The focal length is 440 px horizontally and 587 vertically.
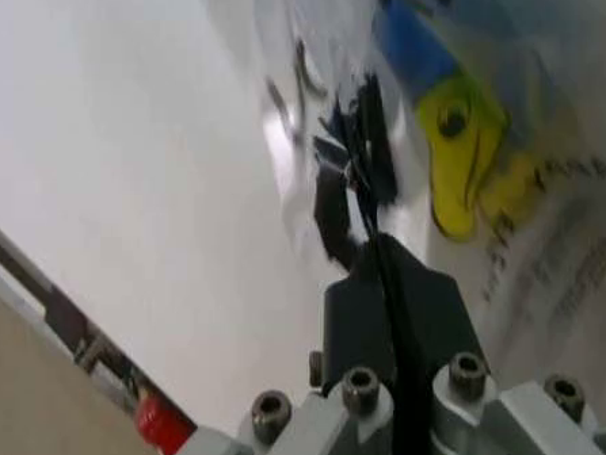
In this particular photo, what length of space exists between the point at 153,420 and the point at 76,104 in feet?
1.770

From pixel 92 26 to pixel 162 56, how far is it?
85 millimetres

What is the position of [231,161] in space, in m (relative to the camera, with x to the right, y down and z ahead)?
(-0.077, -0.053, 0.492)

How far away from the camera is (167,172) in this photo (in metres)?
0.548

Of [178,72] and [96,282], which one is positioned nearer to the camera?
[178,72]

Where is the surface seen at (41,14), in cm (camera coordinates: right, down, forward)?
(-28.5, -17.4, 51.0)

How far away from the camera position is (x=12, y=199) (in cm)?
74.9

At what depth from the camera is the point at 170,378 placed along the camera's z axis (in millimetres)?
826

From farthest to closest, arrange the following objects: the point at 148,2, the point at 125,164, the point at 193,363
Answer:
the point at 193,363
the point at 125,164
the point at 148,2

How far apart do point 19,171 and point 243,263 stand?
385 millimetres

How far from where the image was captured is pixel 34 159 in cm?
65.8

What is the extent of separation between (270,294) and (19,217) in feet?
1.574

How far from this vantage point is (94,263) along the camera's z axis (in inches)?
28.84

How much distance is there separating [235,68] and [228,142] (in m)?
0.070

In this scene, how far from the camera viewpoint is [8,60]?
57.3cm

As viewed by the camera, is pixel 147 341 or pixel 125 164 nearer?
pixel 125 164

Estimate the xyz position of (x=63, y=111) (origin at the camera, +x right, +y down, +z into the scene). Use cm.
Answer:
(-29.9, -10.8, 57.7)

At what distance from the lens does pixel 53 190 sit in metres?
0.678

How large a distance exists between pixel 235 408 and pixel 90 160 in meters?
0.383

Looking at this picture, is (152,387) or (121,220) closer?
(121,220)

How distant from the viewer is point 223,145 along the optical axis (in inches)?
19.11

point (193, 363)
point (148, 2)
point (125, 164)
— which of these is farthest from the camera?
point (193, 363)

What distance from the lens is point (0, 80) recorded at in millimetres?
600
